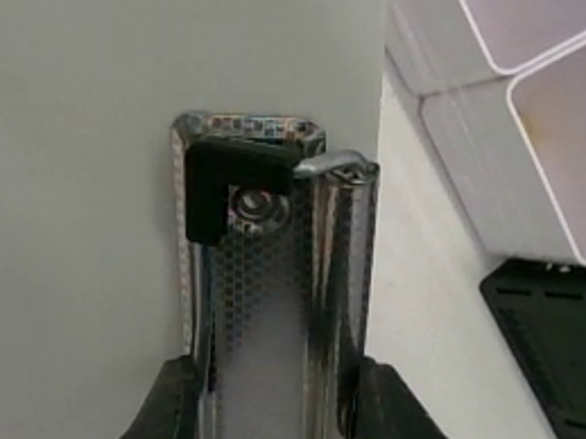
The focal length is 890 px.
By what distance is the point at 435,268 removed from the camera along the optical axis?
1.459ft

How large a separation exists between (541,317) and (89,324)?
31.9 centimetres

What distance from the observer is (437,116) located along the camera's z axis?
1.405ft

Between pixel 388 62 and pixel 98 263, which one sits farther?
pixel 388 62

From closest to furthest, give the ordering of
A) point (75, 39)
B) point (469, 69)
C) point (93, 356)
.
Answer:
point (75, 39) < point (93, 356) < point (469, 69)

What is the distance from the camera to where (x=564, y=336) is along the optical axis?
417 millimetres

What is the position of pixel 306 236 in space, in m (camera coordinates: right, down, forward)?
(0.002, 0.003, 0.128)

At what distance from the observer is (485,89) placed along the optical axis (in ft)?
1.27

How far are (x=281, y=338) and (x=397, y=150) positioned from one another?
309 millimetres

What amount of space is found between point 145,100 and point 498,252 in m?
0.35

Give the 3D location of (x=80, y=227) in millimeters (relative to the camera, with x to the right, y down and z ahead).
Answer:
(-32, 1, 134)

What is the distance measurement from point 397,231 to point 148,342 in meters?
0.30

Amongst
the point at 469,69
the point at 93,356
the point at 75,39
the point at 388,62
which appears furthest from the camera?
the point at 388,62

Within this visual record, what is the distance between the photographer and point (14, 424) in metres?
0.15

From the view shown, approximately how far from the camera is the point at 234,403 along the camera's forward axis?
0.14 m

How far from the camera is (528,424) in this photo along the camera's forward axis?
46.7 centimetres

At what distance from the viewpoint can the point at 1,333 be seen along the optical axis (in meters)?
0.14

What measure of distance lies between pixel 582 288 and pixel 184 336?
0.946 feet

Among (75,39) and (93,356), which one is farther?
(93,356)

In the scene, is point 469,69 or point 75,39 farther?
point 469,69

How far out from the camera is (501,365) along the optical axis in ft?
1.51

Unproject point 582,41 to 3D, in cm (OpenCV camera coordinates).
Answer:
(12.1, -7.4, 37.4)

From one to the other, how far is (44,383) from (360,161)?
0.221 ft
